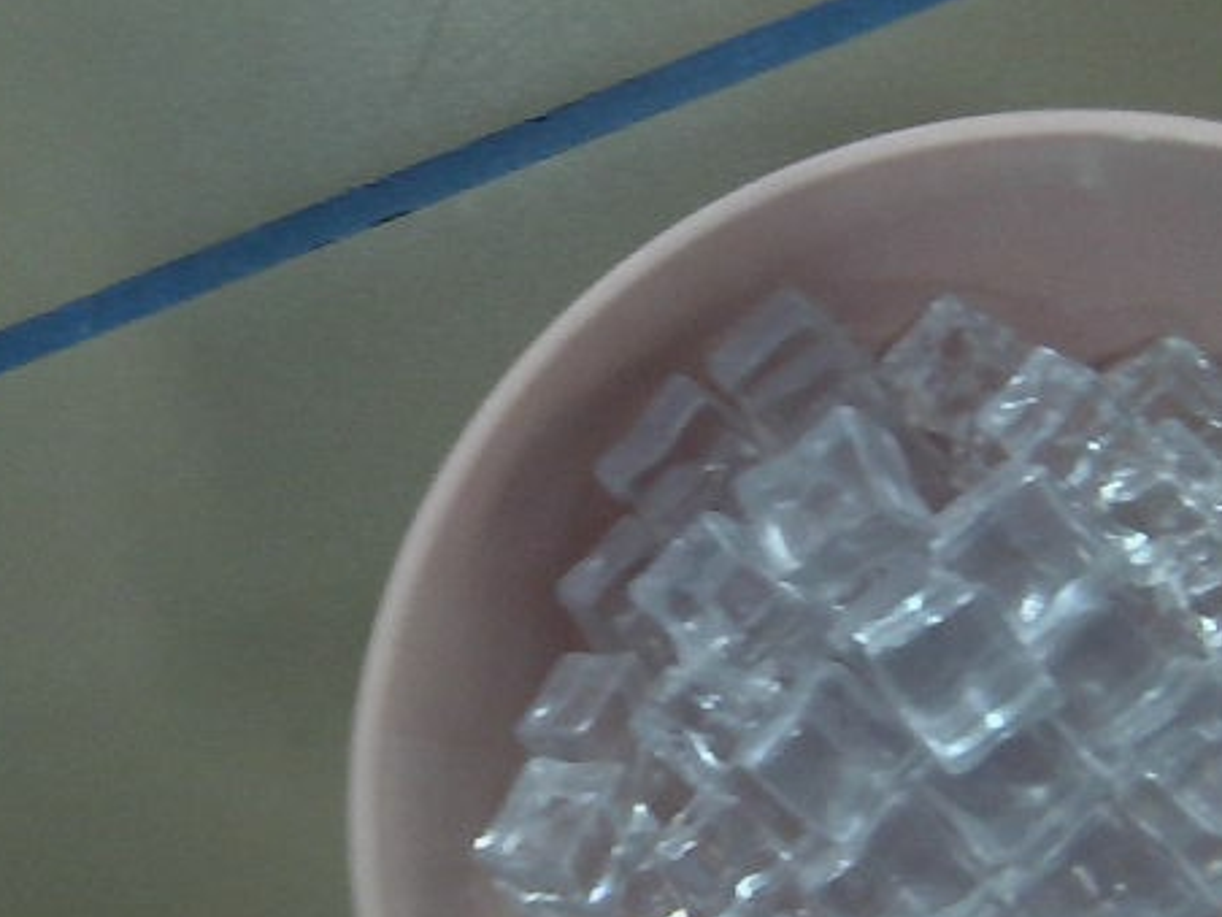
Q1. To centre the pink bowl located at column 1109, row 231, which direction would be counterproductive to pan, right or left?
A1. left

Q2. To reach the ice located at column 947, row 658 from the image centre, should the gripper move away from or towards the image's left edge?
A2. away from

